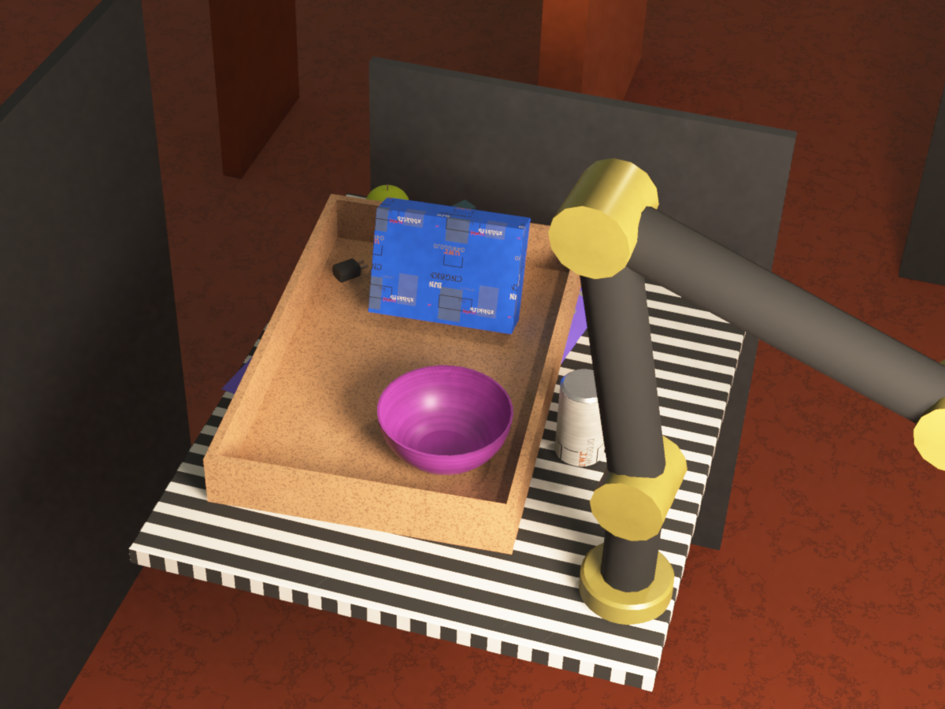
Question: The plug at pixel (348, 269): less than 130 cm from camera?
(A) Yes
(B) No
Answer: (B)

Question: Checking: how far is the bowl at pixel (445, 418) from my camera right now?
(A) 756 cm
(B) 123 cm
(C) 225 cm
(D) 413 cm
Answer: (C)

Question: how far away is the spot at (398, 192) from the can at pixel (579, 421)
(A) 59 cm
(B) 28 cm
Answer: (A)

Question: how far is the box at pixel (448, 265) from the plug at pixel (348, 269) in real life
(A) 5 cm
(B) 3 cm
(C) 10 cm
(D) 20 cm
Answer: (D)

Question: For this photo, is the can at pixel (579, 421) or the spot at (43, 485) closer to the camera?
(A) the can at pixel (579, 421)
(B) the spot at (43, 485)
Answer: (A)

